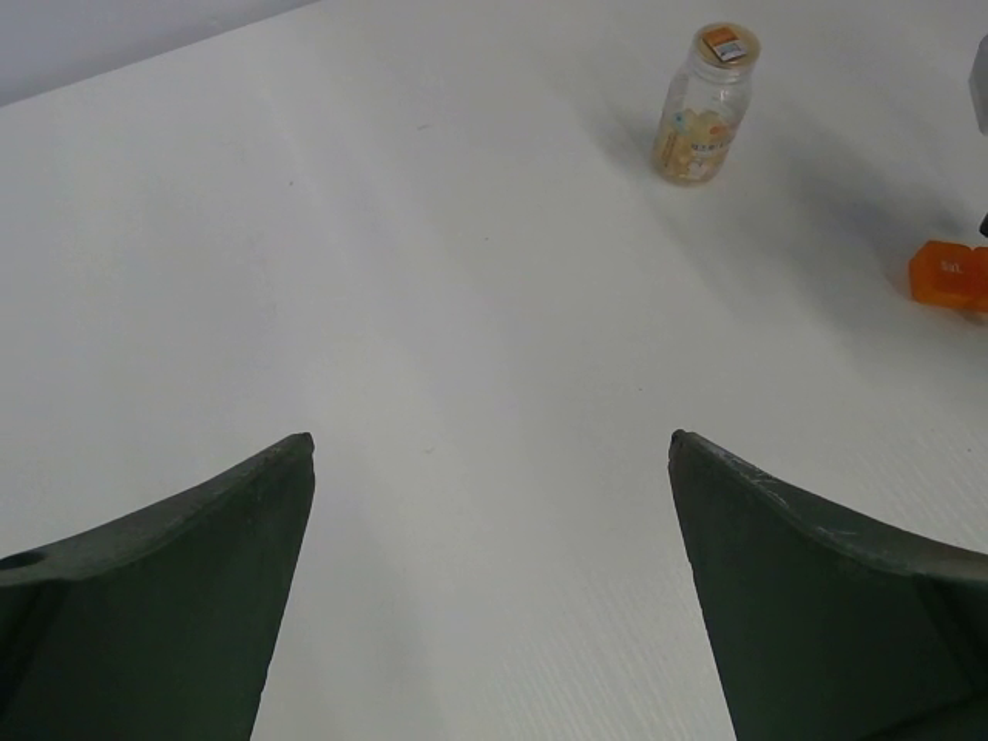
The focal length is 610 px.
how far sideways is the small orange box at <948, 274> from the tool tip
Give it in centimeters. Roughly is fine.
right: 28
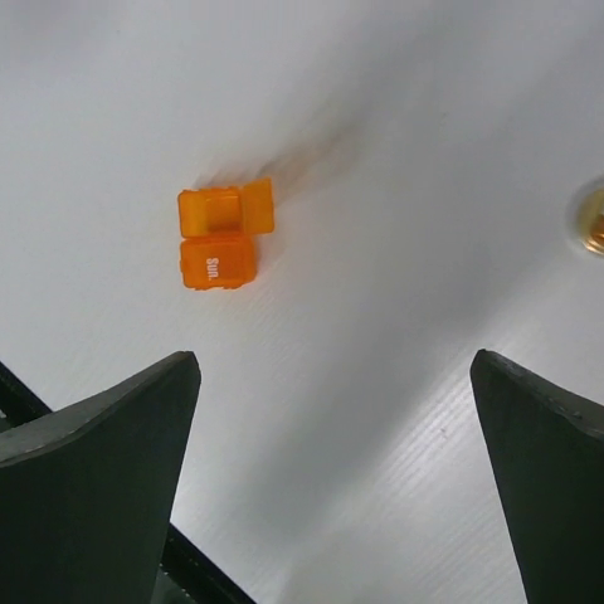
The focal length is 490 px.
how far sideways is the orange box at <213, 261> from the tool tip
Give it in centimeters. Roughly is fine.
left: 7
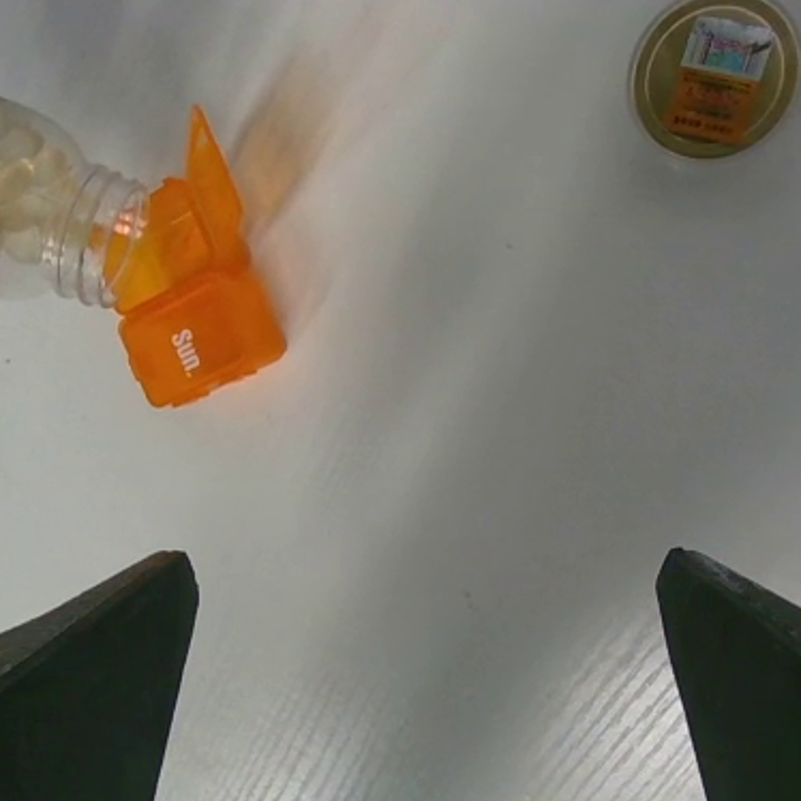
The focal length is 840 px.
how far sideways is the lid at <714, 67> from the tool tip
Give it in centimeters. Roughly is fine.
right: 7
